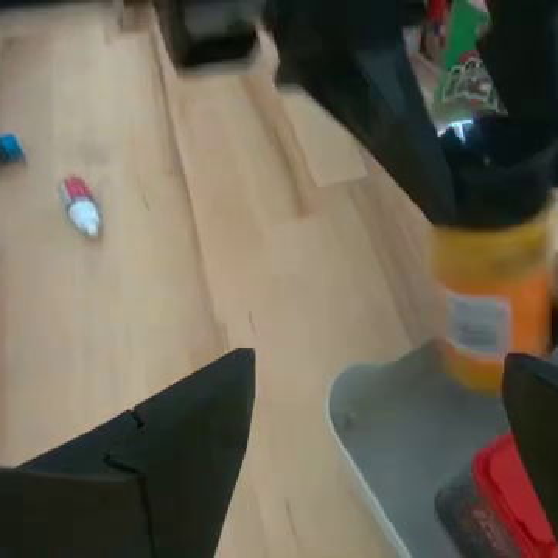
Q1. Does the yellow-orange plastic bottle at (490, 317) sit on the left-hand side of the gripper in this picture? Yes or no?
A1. no

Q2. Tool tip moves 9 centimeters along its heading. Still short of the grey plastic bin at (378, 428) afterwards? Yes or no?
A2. yes

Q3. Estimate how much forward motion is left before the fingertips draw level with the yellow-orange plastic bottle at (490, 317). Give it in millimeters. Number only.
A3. 69

